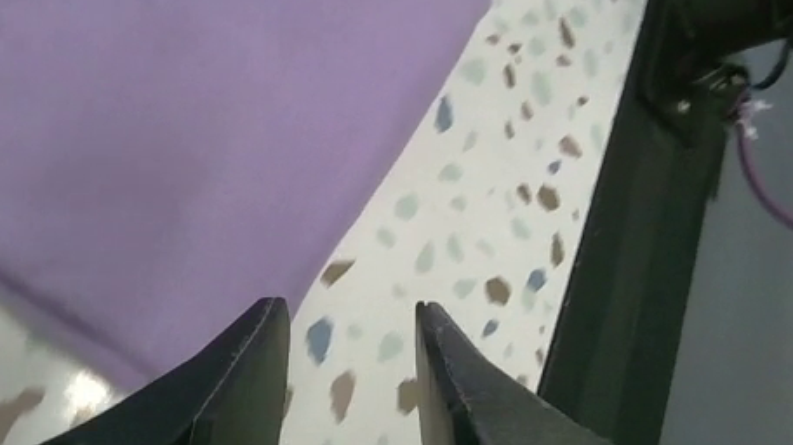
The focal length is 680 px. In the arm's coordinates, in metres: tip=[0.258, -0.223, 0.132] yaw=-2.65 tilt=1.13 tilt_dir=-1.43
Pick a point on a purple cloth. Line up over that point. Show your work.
Purple cloth: at (145, 21)
Where the gripper would land: (158, 314)
Gap right in the image ≈ -0.012 m
Gap up in the image ≈ 0.112 m
Image right, in the arm's axes = (cos(yaw), sin(yaw)) = (cos(-2.65), sin(-2.65)) = (-0.882, -0.472)
Image up, in the arm's axes = (-sin(yaw), cos(yaw)) = (0.472, -0.882)
Move = gap right · image right + gap up · image up = -0.012 · (-0.882, -0.472) + 0.112 · (0.472, -0.882) = (0.063, -0.093) m
New position = tip + move = (0.258, -0.223) + (0.063, -0.093) = (0.321, -0.316) m
Distance to move = √(0.063² + (-0.093)²) = 0.112 m
Lined up before the move (within 0.02 m)? 0.112 ≥ 0.02, so no
